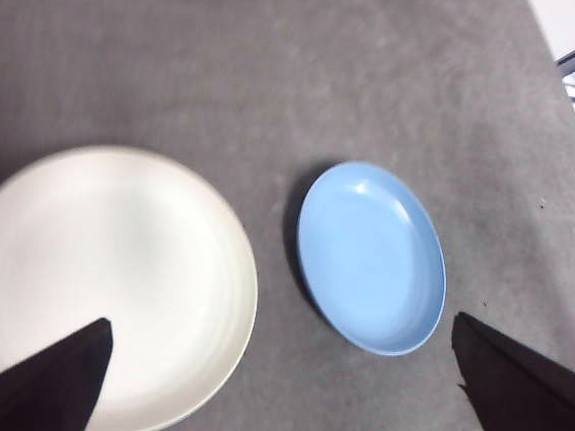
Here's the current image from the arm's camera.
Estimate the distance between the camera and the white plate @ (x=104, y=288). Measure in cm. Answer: 34.1 cm
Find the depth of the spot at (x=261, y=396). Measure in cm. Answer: 38.2 cm
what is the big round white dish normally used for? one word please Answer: eating
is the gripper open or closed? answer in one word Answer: open
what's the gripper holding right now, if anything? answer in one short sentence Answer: the gripper isn't holding anything.
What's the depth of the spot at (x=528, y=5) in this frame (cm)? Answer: 102.4 cm
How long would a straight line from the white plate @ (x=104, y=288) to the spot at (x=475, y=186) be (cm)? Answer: 52.6 cm
